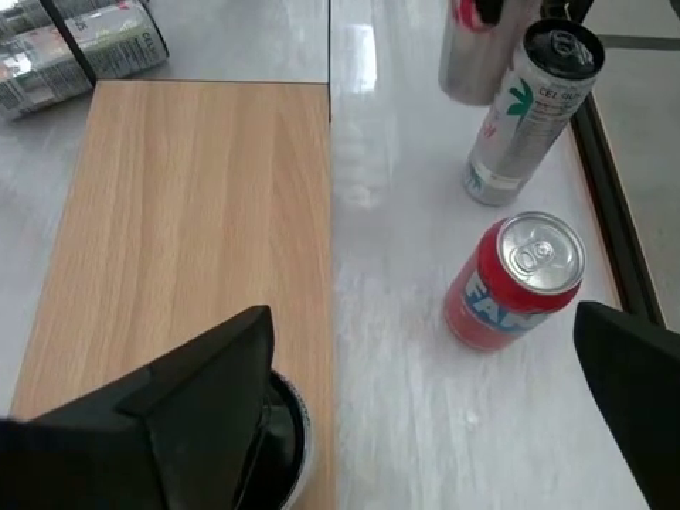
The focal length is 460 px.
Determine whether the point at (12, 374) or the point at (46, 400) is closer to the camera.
The point at (46, 400)

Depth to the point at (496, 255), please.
Approximately 26.4 centimetres

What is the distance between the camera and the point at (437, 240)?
Approximately 40.1 centimetres

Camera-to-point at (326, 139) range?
Approximately 38.7 centimetres

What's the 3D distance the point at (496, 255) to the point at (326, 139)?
Approximately 18.7 centimetres

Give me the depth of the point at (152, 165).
Approximately 37.2 centimetres

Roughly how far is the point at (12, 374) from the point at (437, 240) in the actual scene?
Approximately 33.8 centimetres

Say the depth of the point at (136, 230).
Approximately 34.8 centimetres

